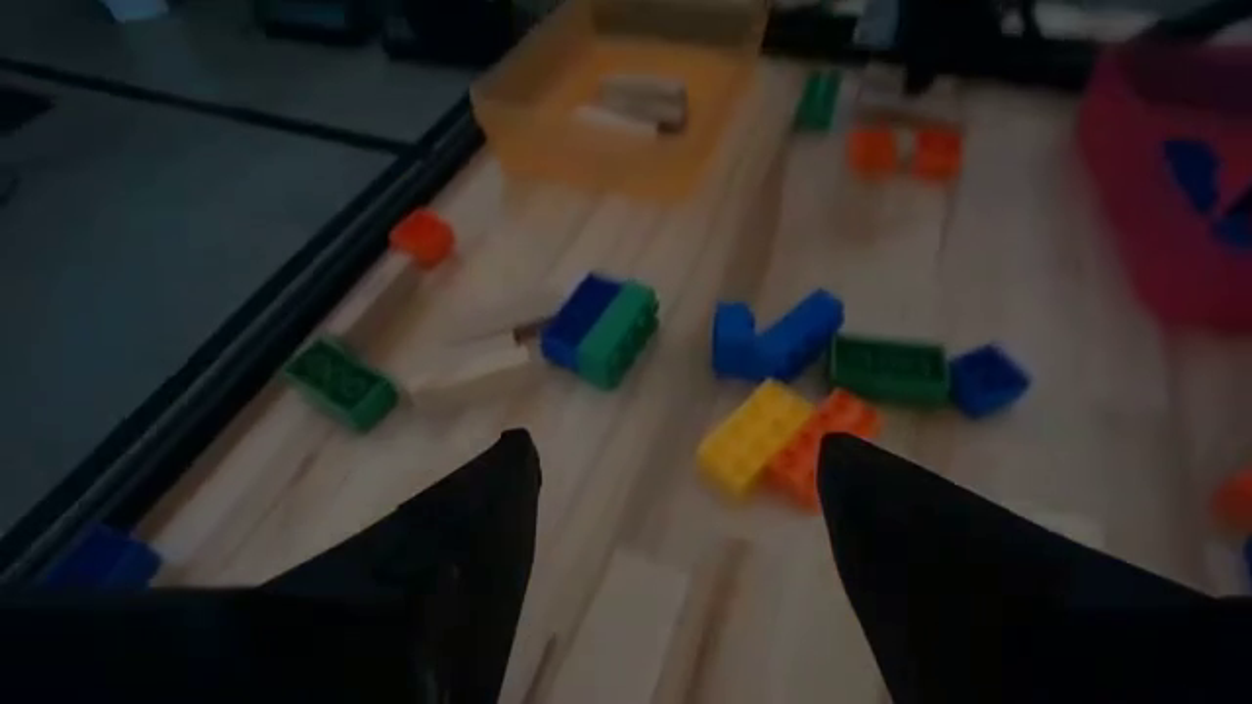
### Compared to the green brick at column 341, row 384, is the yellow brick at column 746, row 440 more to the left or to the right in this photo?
right

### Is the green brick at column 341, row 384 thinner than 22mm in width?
no

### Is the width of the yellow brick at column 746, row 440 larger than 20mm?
yes

